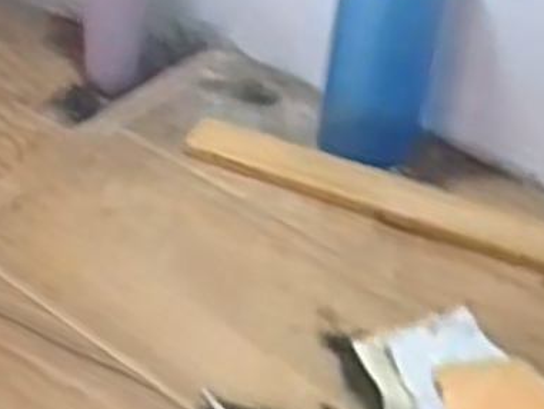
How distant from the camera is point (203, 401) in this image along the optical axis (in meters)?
0.657

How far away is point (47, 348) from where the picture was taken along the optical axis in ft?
2.261

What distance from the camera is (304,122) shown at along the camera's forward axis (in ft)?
2.956

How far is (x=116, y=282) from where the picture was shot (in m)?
0.735

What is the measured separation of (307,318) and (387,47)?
0.229m

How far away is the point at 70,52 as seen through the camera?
1.017 m

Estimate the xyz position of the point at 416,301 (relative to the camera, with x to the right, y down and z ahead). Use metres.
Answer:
(0.098, 0.066, 0.744)

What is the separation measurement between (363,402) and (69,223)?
10.28 inches

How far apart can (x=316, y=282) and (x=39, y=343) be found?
0.200 meters

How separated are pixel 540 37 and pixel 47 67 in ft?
1.550

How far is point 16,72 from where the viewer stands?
100.0cm

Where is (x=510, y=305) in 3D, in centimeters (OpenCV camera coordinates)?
(16.5, 6.9, 75.9)

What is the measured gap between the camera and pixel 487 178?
86.3 centimetres

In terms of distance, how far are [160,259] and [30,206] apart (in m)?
0.118

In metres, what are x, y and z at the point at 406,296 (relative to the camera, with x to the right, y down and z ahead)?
(0.092, 0.063, 0.745)

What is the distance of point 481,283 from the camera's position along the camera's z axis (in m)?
0.768

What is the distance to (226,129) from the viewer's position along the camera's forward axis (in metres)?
0.881
